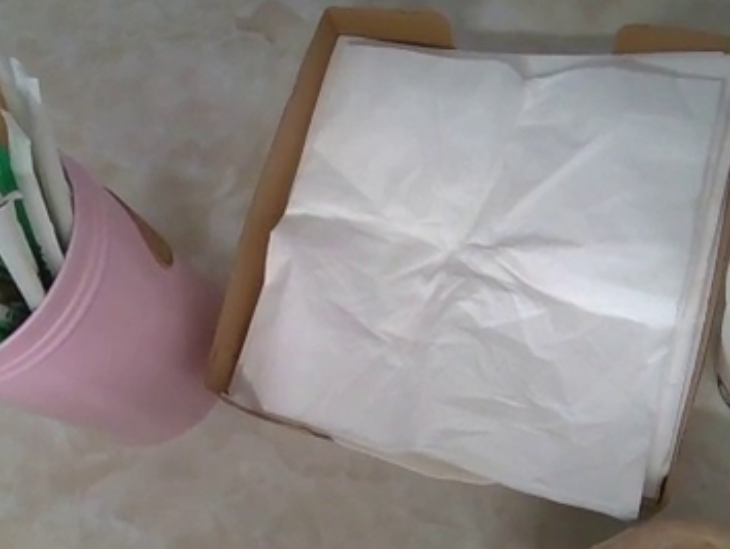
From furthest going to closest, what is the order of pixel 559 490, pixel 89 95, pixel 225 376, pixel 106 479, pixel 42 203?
pixel 89 95, pixel 106 479, pixel 225 376, pixel 559 490, pixel 42 203

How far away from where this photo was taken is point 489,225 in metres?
0.381

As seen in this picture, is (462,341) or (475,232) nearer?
(462,341)

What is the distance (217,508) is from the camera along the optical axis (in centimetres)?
40.7

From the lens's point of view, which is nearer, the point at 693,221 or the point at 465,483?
the point at 693,221

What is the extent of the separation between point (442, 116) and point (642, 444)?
0.181 m

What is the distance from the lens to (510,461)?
12.71 inches

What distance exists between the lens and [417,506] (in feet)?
1.267

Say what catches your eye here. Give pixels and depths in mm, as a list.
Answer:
- napkin box [487,254]: 374 mm

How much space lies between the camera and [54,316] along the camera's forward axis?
0.295 meters

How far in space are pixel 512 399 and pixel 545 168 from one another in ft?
0.365

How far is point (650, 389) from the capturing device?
0.338 metres

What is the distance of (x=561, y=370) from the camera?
346 millimetres

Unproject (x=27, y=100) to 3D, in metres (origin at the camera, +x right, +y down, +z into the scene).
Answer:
(-0.104, -0.053, 0.250)

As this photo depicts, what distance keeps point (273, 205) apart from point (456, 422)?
5.88 inches

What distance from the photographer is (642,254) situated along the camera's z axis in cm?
35.4

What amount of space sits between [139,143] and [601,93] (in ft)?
0.890

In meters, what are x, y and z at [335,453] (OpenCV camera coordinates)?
(-0.015, 0.090, 0.405)
